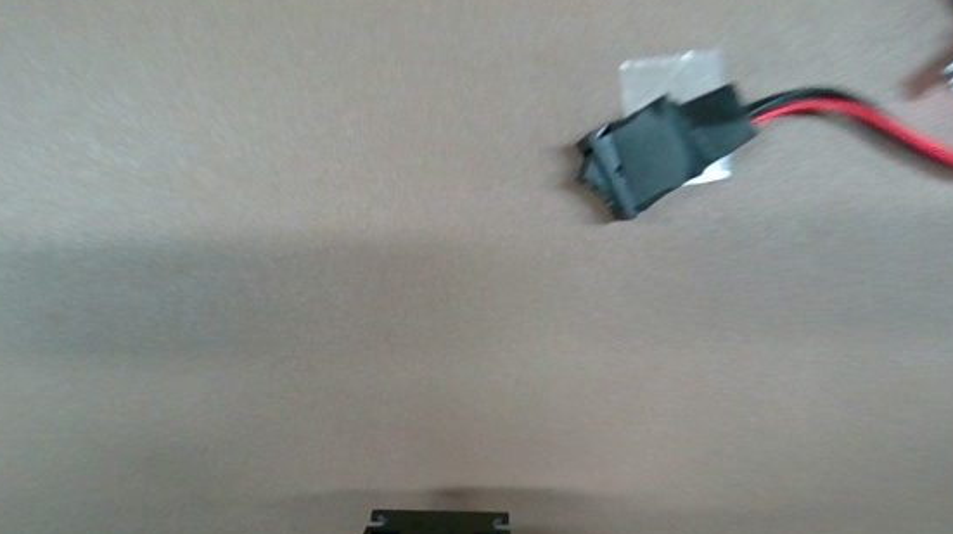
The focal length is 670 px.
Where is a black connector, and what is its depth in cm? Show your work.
Pixel: (640, 156)
Edge pixels: (594, 187), (735, 94)
Size in the image = sqrt((735 - 594)^2 + (187 - 94)^2) = 169 px
Actual size: about 3.8 cm
Depth = focal length * actual size / size in the image = 670 * 3.8 / 169 = 15.1 cm
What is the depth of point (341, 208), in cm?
16.2
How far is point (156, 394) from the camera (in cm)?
17.2
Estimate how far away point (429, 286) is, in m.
0.166
